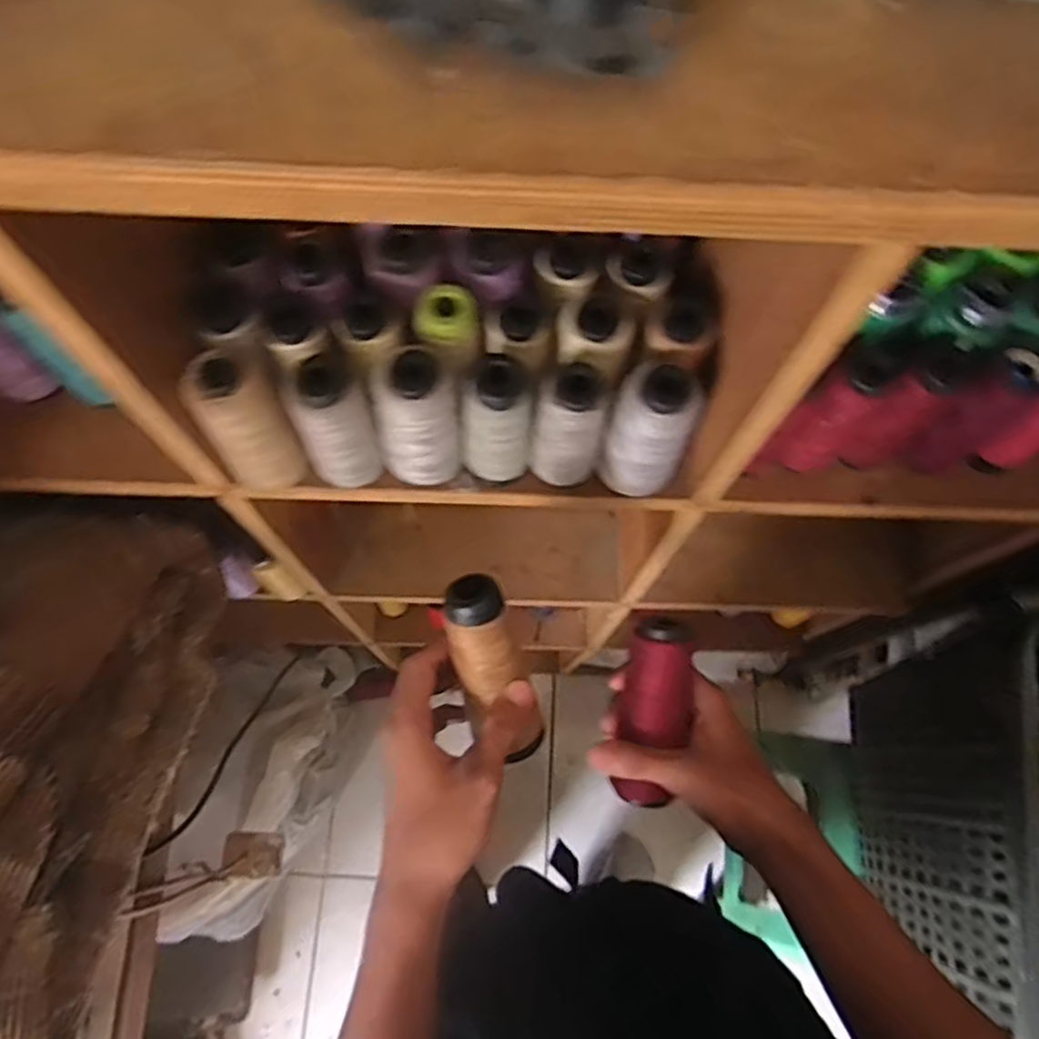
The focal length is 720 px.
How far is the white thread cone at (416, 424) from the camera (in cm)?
45.9
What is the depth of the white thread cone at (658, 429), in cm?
45.9
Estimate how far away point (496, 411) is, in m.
0.435
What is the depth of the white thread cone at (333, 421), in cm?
45.7
